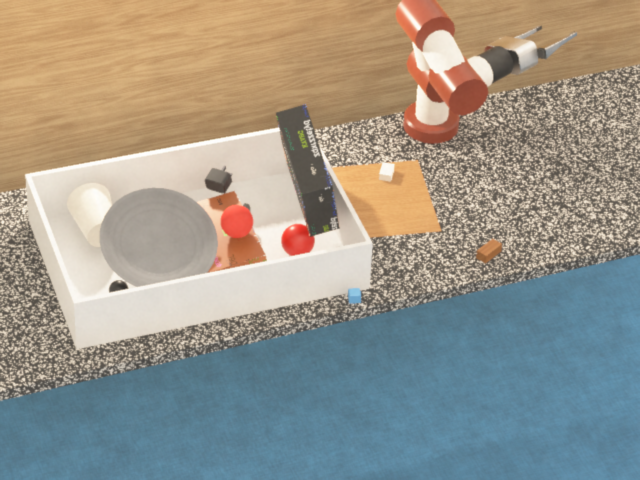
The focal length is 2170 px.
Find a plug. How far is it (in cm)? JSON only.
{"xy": [218, 180], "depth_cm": 439.5}
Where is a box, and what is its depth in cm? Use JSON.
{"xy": [308, 170], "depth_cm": 424.6}
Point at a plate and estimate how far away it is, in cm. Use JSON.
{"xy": [157, 237], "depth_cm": 428.9}
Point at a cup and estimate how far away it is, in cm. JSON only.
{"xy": [89, 209], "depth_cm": 436.4}
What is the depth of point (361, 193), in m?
4.559
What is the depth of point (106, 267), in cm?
435.2
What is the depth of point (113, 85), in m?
4.766
